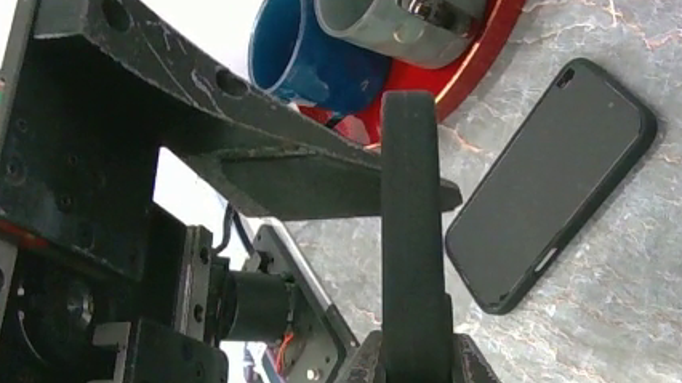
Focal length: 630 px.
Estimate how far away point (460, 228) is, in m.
0.41
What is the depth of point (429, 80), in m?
0.46
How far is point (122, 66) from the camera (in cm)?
14.4
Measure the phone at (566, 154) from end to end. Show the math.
True size ≈ 14.9 cm
Endpoints: (463, 277), (623, 88)
Size in the image = √((623 − 463)² + (277 − 88)²) = 248 px
